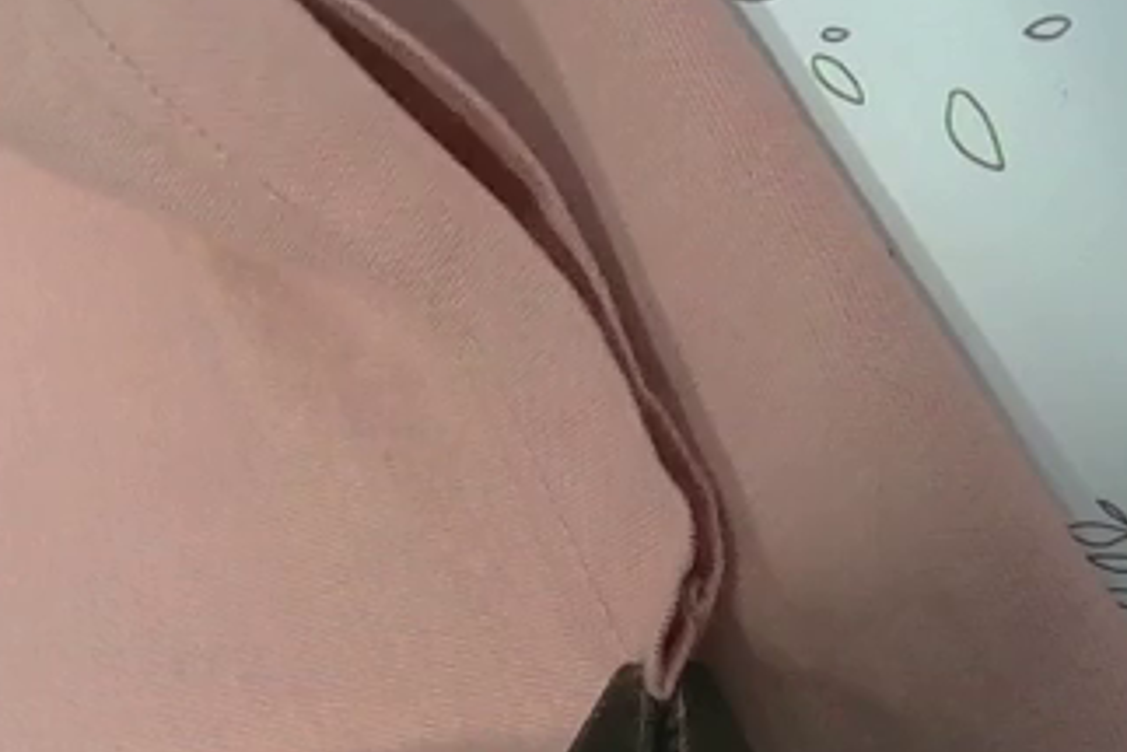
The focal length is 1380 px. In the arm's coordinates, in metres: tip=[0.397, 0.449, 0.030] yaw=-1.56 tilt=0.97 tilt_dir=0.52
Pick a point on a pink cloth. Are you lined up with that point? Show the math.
Pink cloth: pixel (222, 292)
Going straight down, the gripper lands at: (668, 694)
Gap right in the picture: about -0.069 m
Gap up in the picture: about 0.047 m
Picture right, in the arm's axes = (cos(yaw), sin(yaw)) = (cos(-1.56), sin(-1.56)) = (0.011, -1.000)
Picture up, in the arm's axes = (-sin(yaw), cos(yaw)) = (1.000, 0.011)
Move = gap right * picture right + gap up * picture up = -0.069 * (0.011, -1.000) + 0.047 * (1.000, 0.011) = (0.046, 0.070) m
New position = tip + move = (0.397, 0.449) + (0.046, 0.070) = (0.443, 0.519) m
Length of the move = sqrt(0.046^2 + 0.070^2) = 0.084 m
Lined up (within 0.02 m)? 0.084 >= 0.02, so no
